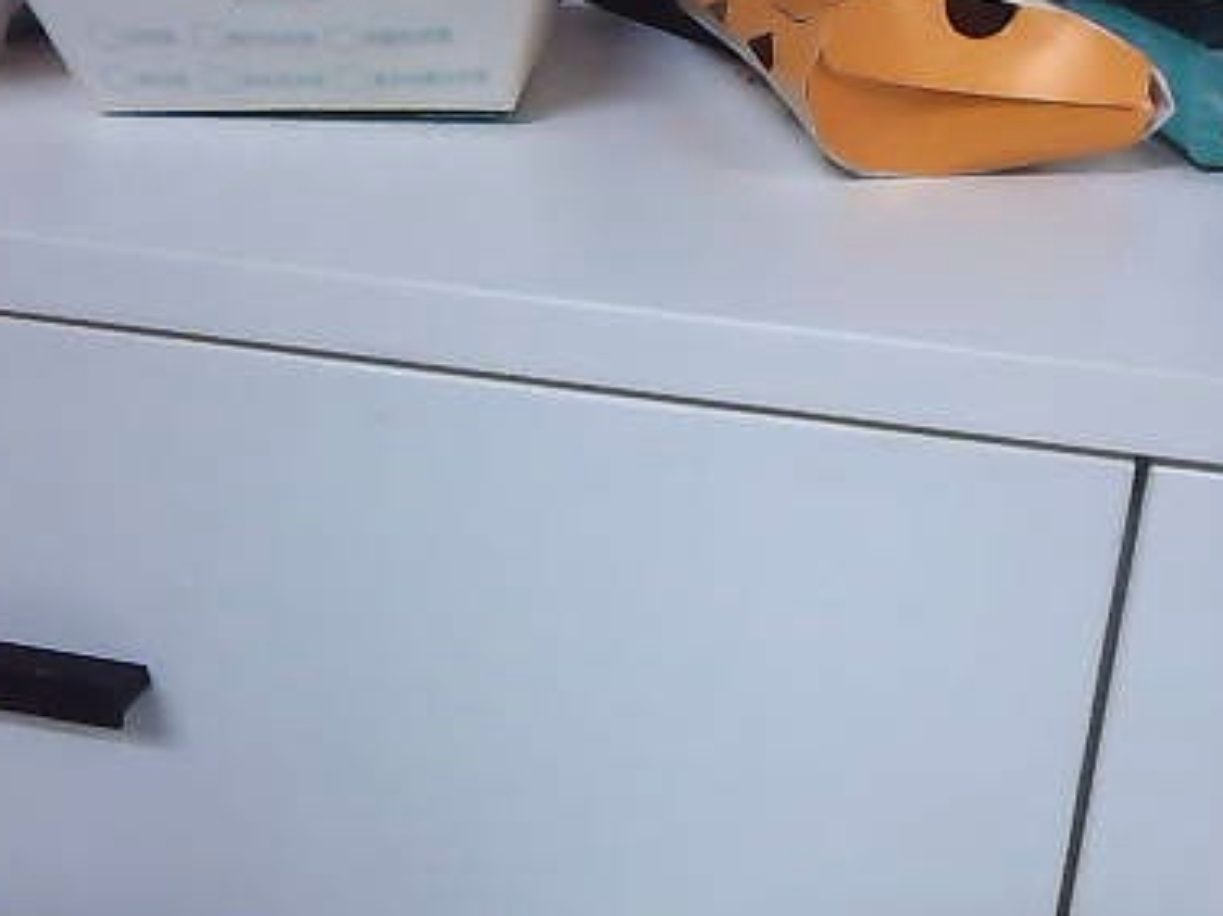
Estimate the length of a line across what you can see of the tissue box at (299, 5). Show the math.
Real size ≈ 12.4 cm
Edge pixels: (30, 1), (551, 9)
Size in the image = √((551 - 30)² + (9 - 1)²) = 521 px
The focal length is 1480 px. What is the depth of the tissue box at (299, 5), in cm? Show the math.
Depth = focal length · real size / size in the image = 1480 · 12.4 / 521 = 35.2 cm
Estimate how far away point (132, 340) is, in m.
0.32
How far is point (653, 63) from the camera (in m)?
0.46
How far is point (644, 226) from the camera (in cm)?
33.5
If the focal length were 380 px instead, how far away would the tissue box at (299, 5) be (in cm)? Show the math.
Depth = focal length · real size / size in the image = 380 · 12.4 / 521 = 9.0 cm
